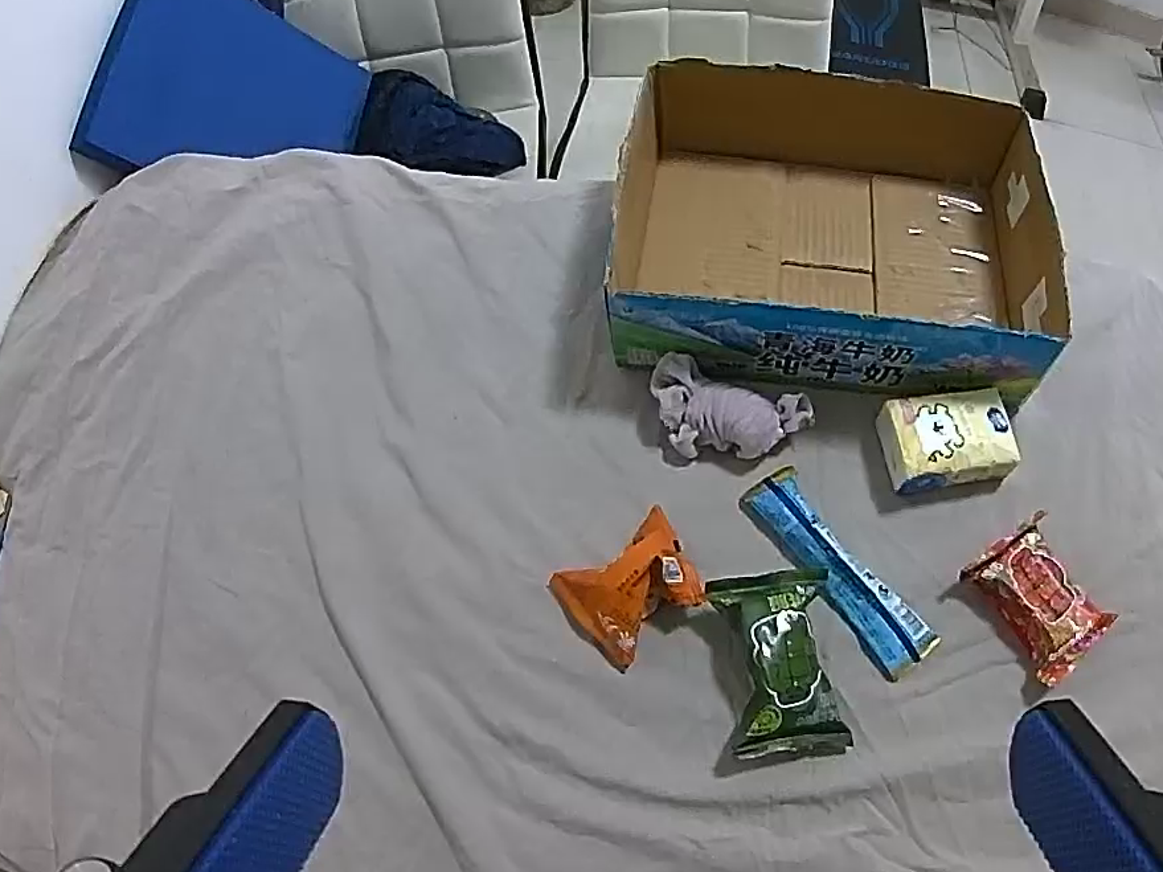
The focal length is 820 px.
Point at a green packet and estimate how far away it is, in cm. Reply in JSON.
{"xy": [797, 716], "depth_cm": 44.8}
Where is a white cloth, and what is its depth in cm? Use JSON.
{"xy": [304, 418], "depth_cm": 56.7}
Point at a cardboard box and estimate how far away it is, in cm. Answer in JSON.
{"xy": [803, 226], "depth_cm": 65.5}
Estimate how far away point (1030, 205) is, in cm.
56.8
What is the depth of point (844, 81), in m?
0.597
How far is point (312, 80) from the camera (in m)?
0.918
